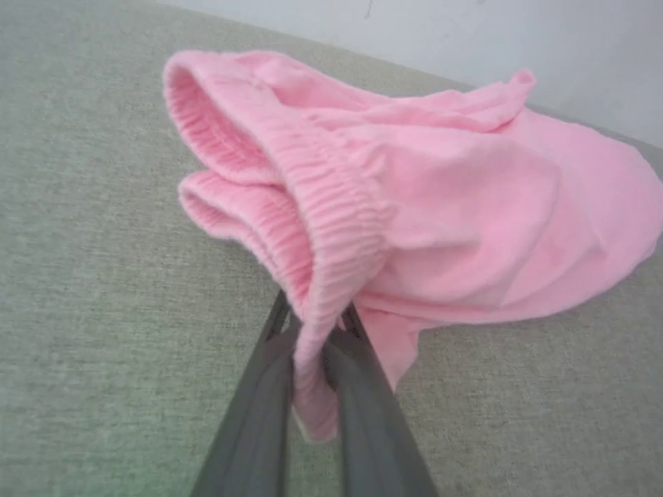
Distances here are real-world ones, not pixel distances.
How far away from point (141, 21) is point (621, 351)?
14.42 inches

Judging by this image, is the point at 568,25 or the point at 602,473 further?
the point at 568,25

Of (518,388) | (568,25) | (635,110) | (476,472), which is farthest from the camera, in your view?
(635,110)

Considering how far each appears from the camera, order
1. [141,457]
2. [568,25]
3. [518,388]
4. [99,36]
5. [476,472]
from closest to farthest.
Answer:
[141,457] < [476,472] < [518,388] < [99,36] < [568,25]

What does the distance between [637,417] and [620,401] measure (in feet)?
0.04

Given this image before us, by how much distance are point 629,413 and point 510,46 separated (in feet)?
1.50

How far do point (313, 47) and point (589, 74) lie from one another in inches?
17.11

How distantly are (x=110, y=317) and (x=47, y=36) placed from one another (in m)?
0.19

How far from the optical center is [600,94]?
0.51 m

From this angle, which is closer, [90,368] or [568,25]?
[90,368]

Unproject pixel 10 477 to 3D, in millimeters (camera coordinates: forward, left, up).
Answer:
(85, 91, -64)

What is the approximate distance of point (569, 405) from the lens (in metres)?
0.15

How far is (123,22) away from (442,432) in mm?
305

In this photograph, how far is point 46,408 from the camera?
9.6cm

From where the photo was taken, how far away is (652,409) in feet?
0.54

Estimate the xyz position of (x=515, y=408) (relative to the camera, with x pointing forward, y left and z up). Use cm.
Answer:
(14.3, -8.0, -7.0)

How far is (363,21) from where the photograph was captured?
41.4cm

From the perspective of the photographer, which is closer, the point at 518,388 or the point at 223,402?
the point at 223,402

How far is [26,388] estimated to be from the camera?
96 millimetres

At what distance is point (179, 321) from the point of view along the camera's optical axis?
12.0cm

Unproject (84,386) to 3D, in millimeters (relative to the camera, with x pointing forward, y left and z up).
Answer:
(101, 78, -44)

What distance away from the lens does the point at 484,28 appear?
426 mm

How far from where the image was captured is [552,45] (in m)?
0.45
